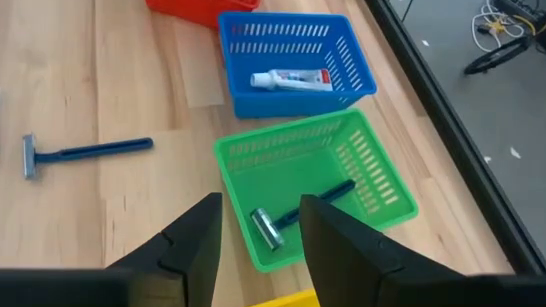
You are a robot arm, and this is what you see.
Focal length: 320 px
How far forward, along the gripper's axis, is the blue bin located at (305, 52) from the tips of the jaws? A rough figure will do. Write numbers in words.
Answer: Thirteen inches
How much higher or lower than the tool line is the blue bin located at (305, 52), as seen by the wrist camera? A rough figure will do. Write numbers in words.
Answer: Up by one inch
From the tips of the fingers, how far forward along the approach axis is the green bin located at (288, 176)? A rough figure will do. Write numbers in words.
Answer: Eight inches
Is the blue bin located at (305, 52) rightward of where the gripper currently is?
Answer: Yes
